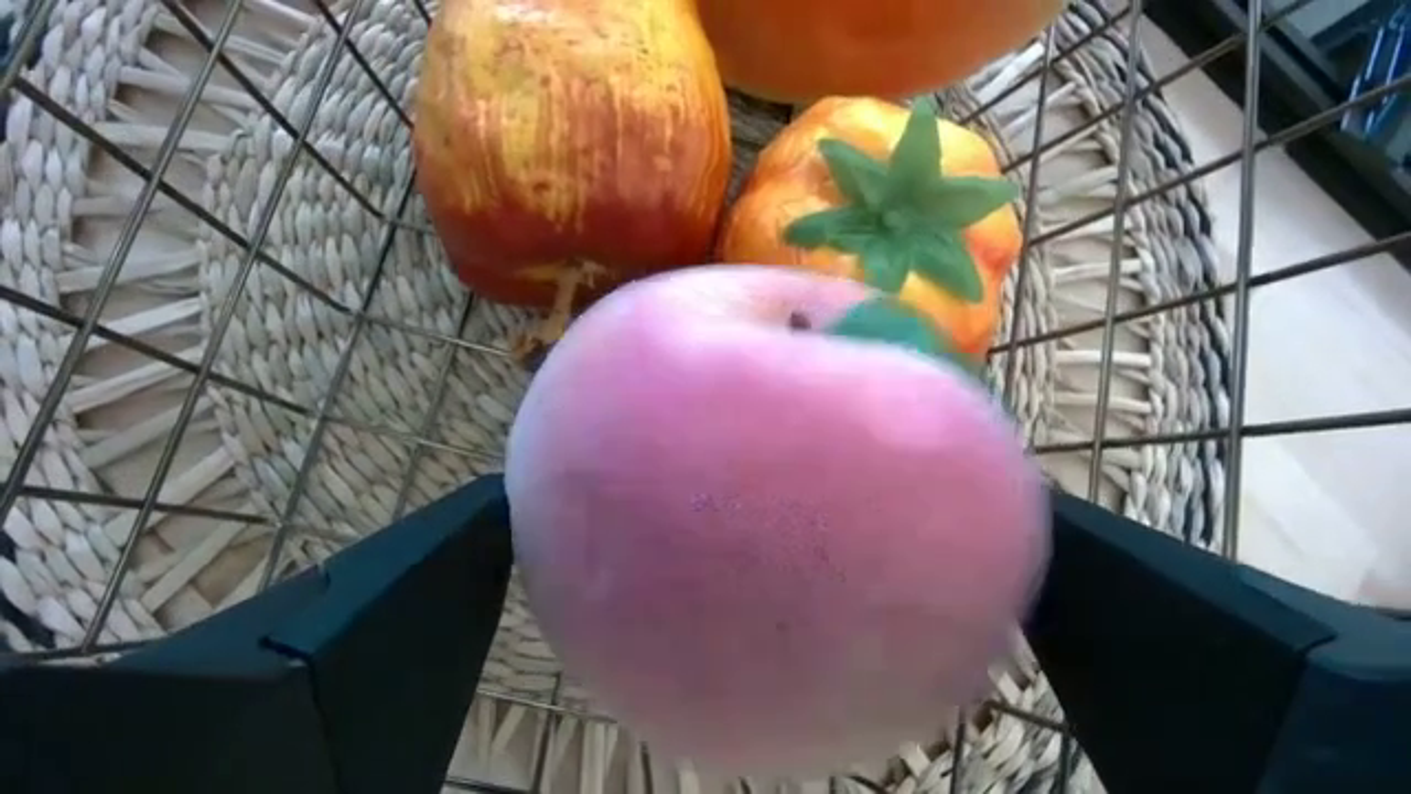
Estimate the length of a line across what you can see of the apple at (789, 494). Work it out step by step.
Actual span ~ 5.9 cm
Edge pixels: (608, 712), (911, 350)
Apparent span = sqrt((911 - 608)**2 + (712 - 350)**2) = 472 px
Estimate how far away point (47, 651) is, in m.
0.16
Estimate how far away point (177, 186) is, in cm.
19.2
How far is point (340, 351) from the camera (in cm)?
18.9
